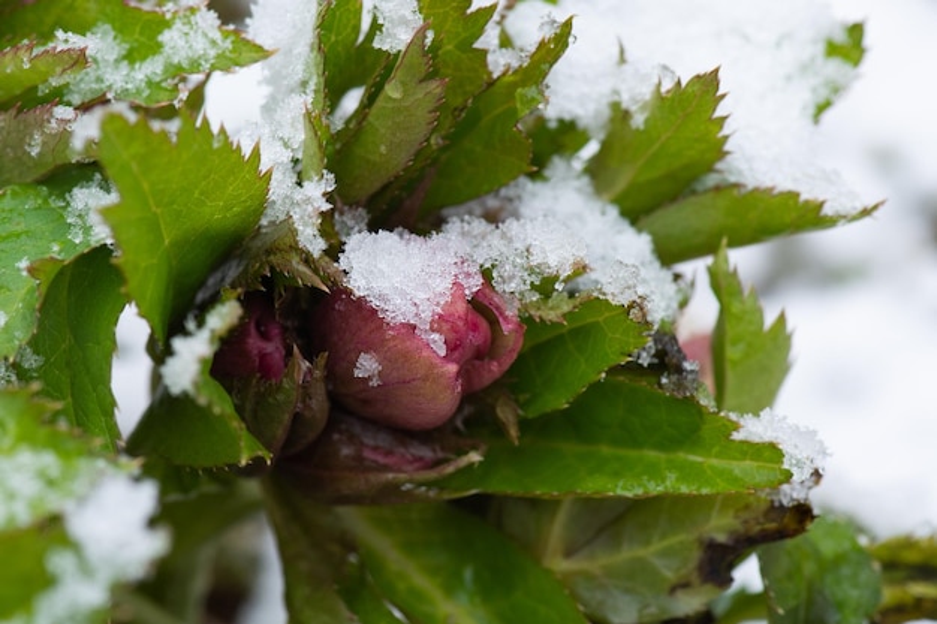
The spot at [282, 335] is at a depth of 20 centimetres.
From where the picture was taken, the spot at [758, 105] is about 25 centimetres away.
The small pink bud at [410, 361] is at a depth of 20 centimetres.
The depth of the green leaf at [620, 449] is 22 centimetres.
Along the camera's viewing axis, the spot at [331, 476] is 21 centimetres out.
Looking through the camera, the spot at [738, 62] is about 26 centimetres away.
